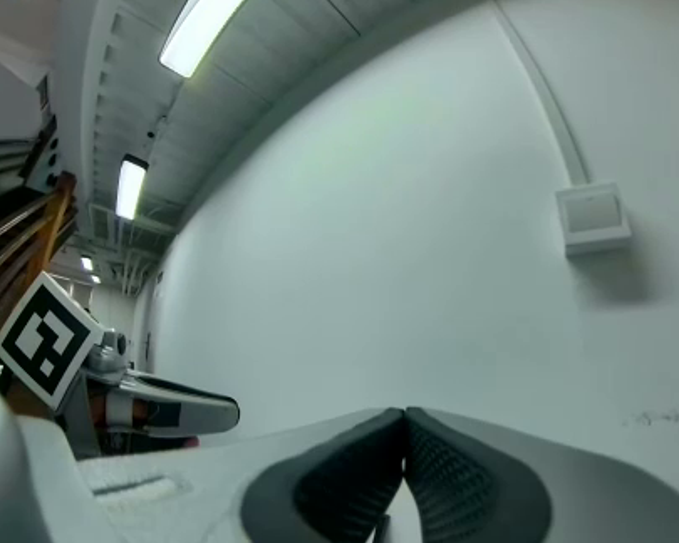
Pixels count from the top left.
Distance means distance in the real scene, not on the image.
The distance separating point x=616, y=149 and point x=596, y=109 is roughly 9.8 centimetres.
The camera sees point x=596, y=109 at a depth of 24.9 centimetres.
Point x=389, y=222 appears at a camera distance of 51.3 centimetres.
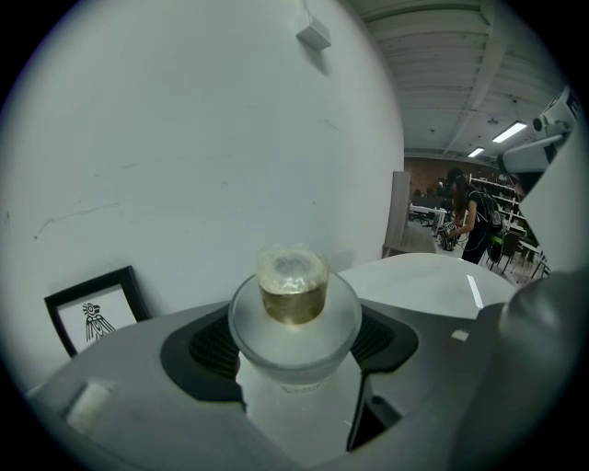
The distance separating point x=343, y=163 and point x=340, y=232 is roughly 20.4 centimetres.
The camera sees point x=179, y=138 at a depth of 11.4 centimetres.
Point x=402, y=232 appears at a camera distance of 96.7 centimetres.
